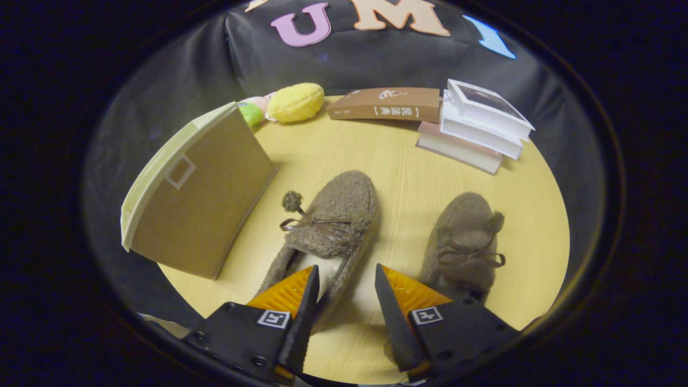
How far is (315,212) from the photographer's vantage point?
0.20 meters

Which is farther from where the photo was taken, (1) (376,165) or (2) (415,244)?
(1) (376,165)

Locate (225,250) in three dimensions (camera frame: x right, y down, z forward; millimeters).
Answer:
(-207, 98, 234)

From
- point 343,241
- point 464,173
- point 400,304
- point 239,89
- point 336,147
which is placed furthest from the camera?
point 239,89

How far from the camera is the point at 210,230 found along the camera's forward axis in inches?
7.97

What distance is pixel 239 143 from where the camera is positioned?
0.23 m

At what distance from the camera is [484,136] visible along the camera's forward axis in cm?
21.9

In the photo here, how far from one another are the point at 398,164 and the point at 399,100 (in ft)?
0.57

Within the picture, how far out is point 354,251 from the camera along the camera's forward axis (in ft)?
0.56

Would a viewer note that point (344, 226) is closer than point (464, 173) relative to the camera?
Yes

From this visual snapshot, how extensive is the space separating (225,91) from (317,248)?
1.01 meters

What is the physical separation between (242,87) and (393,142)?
965 mm

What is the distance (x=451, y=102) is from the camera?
0.27 metres

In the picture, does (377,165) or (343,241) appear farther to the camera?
(377,165)

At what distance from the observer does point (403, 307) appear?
0.08 m

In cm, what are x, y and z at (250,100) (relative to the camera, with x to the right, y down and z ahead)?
(-32.7, -38.3, 42.9)

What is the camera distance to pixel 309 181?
29.8cm

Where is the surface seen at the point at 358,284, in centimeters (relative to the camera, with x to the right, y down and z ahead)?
(1.3, 11.6, 18.9)

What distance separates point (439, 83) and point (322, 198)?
675 mm

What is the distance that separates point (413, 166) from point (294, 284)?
0.26m

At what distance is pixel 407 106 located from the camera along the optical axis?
28.4 cm

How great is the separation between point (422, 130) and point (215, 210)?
0.37 metres

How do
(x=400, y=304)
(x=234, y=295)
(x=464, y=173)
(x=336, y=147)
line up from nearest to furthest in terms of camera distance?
1. (x=400, y=304)
2. (x=234, y=295)
3. (x=464, y=173)
4. (x=336, y=147)
